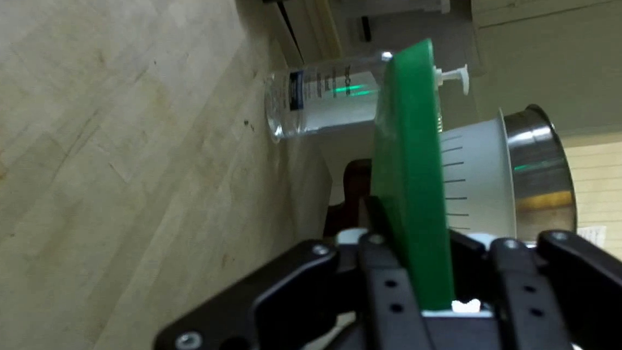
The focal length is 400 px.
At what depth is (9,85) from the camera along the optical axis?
229mm

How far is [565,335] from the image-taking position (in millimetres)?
78

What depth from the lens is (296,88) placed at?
0.532 meters

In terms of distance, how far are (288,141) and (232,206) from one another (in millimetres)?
200

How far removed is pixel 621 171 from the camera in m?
1.843

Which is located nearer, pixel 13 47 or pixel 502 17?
pixel 13 47

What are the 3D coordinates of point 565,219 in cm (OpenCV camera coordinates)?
(38.2, 6.7, 60.2)

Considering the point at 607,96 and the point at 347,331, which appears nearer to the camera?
the point at 347,331

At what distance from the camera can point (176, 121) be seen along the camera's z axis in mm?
367

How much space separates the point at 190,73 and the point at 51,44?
5.80 inches

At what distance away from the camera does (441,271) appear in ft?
0.348

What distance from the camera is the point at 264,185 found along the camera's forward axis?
0.521 meters

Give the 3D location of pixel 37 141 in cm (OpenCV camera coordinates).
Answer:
(-16.5, -2.0, 24.1)

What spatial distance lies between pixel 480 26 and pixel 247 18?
34.79 inches

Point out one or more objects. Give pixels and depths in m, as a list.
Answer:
- lid (420, 145): 0.114 m
- pump bottle (327, 98): 0.523 m

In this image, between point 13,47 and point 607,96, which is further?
point 607,96

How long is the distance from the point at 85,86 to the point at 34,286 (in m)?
0.135

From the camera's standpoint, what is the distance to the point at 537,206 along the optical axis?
0.610 m
